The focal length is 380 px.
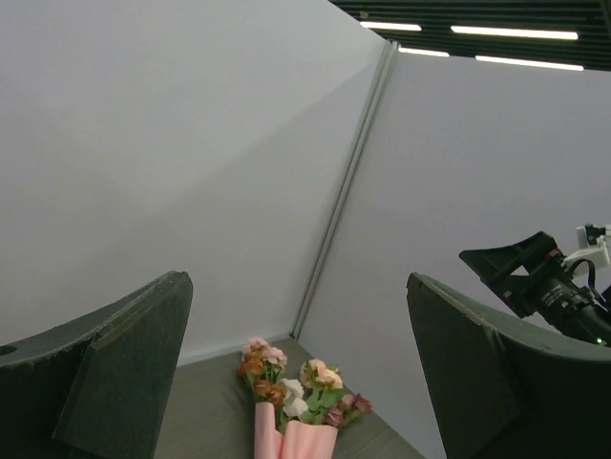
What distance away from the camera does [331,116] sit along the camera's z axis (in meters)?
1.008

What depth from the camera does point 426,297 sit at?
0.126 metres

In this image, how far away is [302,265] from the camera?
1.176 metres

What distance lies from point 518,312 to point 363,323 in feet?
2.004

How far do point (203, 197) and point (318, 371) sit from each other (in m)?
0.540

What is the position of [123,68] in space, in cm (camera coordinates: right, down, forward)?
(-31.4, -28.0, 63.8)

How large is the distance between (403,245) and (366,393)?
43.6 centimetres

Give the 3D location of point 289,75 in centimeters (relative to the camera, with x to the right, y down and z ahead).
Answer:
(-3.9, -36.4, 87.0)

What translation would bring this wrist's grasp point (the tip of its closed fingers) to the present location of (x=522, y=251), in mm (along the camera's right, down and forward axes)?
(291, 8, 345)

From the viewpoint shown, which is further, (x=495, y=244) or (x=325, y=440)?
(x=495, y=244)

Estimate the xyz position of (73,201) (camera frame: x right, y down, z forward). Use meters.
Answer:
(-0.417, -0.054, 0.667)

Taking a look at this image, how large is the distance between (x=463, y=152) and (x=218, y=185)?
1.941ft

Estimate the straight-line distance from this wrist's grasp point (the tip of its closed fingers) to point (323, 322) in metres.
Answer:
1.074

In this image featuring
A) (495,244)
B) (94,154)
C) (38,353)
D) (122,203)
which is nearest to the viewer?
(38,353)

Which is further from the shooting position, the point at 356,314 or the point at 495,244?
the point at 356,314

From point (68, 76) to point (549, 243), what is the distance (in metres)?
0.751

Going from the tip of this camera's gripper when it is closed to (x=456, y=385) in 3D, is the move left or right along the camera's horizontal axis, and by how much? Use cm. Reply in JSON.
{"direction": "right", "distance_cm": 4.4}

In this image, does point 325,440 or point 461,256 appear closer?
point 461,256

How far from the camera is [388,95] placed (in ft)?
3.479

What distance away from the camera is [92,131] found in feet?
2.112

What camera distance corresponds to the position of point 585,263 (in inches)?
19.09

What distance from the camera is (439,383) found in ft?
0.374

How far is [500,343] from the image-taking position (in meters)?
0.079

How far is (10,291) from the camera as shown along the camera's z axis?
654mm

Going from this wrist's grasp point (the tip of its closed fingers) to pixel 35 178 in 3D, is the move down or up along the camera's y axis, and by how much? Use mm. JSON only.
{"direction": "up", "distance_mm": 106}

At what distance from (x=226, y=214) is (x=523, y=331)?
85.6 centimetres

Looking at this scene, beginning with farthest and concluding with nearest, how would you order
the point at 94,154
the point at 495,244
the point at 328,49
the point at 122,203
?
the point at 328,49
the point at 495,244
the point at 122,203
the point at 94,154
